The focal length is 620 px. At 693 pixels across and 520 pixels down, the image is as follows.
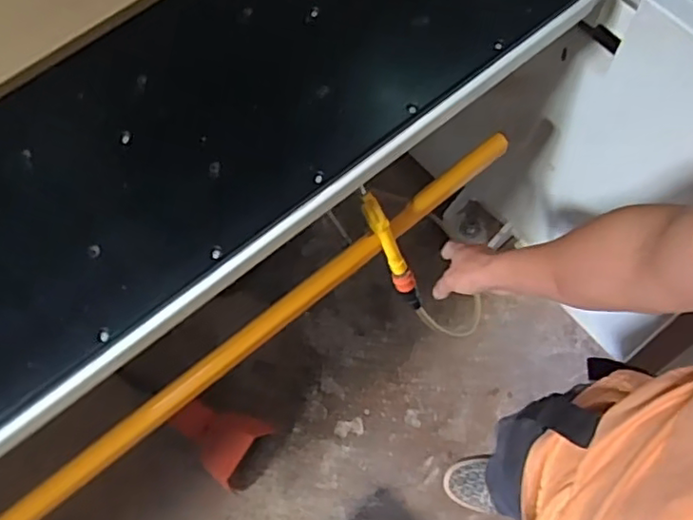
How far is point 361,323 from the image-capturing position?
5.256 ft

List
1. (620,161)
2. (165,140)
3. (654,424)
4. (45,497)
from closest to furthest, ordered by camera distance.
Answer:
(654,424) < (165,140) < (45,497) < (620,161)

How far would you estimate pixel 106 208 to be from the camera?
2.087ft

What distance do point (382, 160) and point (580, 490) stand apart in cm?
36.2

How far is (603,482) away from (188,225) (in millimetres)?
441

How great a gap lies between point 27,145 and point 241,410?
93.5 centimetres

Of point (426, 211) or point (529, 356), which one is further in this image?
point (529, 356)

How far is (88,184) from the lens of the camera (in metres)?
0.645

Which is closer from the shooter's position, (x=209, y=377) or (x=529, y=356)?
(x=209, y=377)

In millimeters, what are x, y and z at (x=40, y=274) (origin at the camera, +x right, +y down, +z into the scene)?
(-288, 13, 609)

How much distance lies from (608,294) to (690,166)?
0.340 m

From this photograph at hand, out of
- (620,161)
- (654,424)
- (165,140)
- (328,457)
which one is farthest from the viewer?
(328,457)

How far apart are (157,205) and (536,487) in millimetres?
461

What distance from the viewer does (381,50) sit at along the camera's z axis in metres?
0.682

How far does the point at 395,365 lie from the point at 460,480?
1.018ft

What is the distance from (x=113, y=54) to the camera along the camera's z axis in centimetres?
69.5

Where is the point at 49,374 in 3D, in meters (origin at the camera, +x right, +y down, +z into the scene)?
(-0.266, 0.102, 0.582)

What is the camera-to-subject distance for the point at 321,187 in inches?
24.83

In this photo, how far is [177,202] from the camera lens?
0.646 meters

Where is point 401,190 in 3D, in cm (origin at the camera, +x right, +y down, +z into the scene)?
(12.6, -15.7, 139.6)

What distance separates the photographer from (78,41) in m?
0.704

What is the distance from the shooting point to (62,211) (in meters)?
0.633

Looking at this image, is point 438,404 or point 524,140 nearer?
point 524,140
